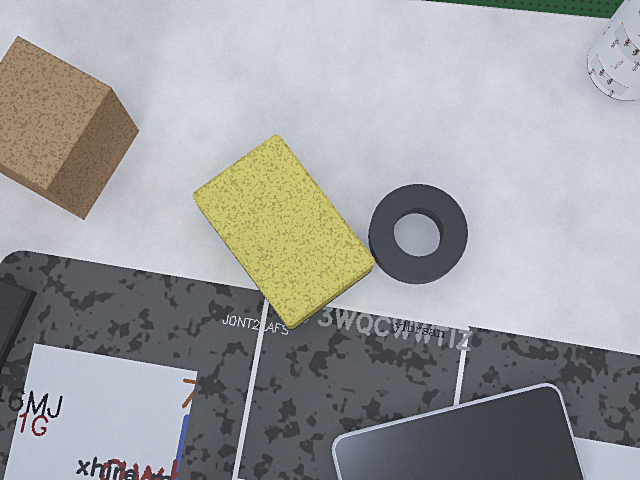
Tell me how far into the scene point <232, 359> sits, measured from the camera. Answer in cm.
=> ~60.4 cm
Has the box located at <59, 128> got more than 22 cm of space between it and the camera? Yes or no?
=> Yes
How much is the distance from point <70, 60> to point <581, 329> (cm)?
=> ~38.8 cm
